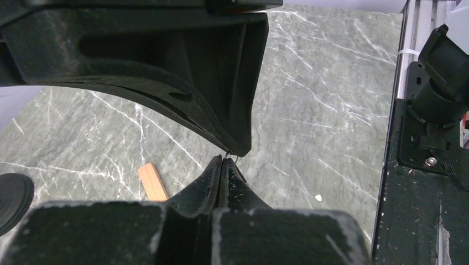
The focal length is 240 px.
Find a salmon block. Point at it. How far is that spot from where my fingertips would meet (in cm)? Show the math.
Where the fingertips would meet: at (224, 162), depth ≈ 14.9 cm
Salmon block: at (153, 181), depth ≈ 36.7 cm
Ahead = object depth - fingertip depth = 36.7 - 14.9 = 21.8 cm
Right of the fingertips ≈ -11.8 cm
Down from the fingertips ≈ 5.6 cm
Distance = √(ahead² + right² + down²) = √(21.8² + (-11.8)² + 5.6²) = 25.4 cm
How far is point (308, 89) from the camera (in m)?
0.42
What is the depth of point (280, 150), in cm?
37.5
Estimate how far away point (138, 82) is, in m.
0.07
